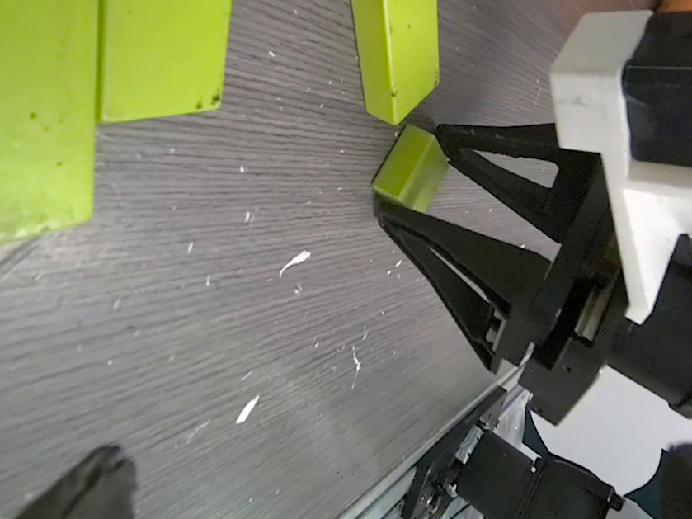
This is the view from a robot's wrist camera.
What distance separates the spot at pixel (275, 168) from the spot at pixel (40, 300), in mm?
73 mm
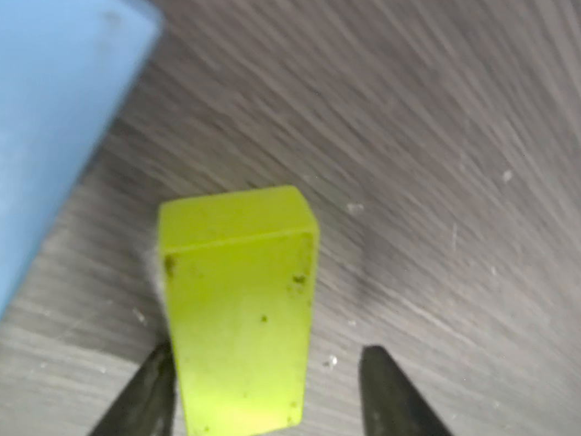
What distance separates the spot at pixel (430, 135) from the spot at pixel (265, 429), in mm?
78 mm
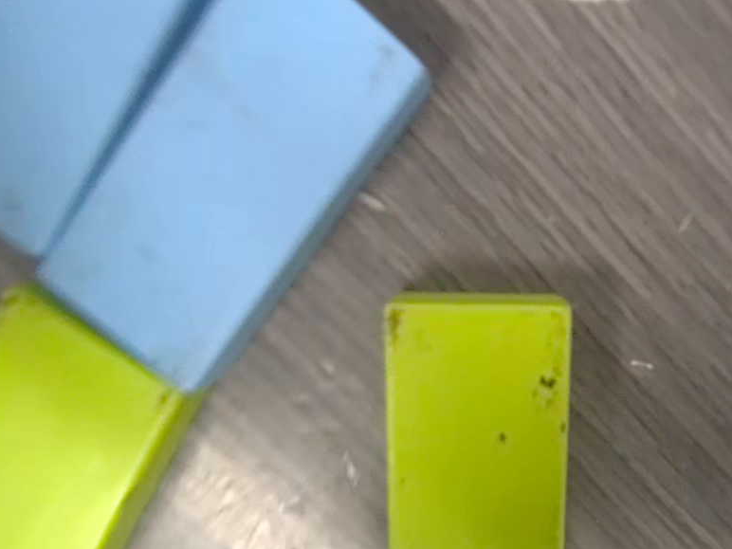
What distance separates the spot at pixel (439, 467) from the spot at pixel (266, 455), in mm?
38 mm
